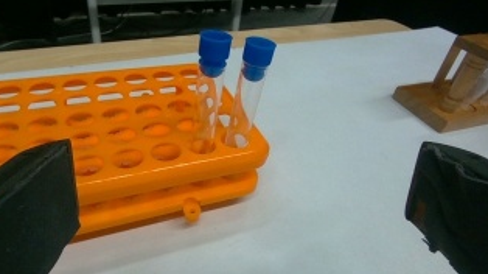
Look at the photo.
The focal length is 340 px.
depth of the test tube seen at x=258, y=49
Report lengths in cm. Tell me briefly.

The test tube seen at x=258, y=49 appears at a camera distance of 17.1 cm.

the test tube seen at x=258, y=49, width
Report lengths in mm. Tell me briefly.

The breadth of the test tube seen at x=258, y=49 is about 14 mm.

